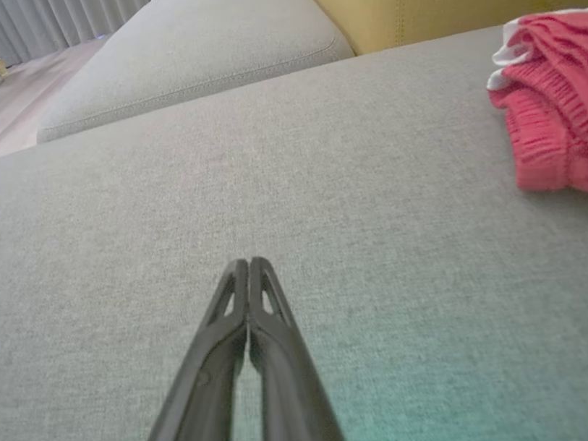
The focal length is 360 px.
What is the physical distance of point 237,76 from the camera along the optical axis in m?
0.539

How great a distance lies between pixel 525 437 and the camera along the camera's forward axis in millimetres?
111

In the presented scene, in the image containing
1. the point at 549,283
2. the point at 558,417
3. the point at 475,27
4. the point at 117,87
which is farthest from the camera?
the point at 117,87

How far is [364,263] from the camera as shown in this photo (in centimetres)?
16.0

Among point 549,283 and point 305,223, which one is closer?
point 549,283

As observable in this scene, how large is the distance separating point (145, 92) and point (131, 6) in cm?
335.8

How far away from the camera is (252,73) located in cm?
53.9

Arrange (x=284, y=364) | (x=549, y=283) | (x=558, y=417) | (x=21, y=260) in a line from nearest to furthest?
(x=284, y=364) < (x=558, y=417) < (x=549, y=283) < (x=21, y=260)

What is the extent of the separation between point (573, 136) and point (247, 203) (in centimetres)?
14.7

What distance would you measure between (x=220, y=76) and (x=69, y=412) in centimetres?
50.5

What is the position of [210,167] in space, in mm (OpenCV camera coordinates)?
(-57, -36, 237)

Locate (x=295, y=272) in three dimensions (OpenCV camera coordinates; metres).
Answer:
(0.000, 0.024, 0.162)

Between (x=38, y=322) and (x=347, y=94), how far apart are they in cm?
25.6

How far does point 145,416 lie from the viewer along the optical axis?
0.125 m

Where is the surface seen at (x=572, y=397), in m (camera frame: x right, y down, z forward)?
(0.087, 0.055, 0.117)

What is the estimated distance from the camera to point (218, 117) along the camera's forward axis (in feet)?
0.994

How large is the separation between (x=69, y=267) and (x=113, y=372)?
8.1 centimetres

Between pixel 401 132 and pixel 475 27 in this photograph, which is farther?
pixel 475 27

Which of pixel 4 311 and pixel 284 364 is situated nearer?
pixel 284 364

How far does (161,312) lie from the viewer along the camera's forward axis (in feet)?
0.513

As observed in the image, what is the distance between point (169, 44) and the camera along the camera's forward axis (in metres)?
0.620

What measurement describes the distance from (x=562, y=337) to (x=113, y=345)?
0.568 feet

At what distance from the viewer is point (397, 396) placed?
12.2 centimetres
